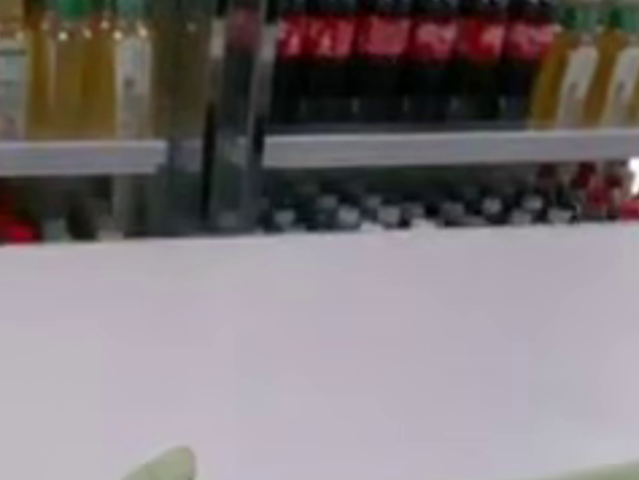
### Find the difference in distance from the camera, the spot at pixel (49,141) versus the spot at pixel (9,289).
22.2 inches

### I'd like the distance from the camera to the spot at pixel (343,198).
55.7 inches

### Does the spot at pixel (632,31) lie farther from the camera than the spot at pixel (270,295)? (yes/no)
yes

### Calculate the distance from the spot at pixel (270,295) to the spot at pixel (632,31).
39.5 inches

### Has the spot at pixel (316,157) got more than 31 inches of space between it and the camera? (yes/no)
yes

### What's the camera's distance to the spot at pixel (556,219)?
57.5 inches

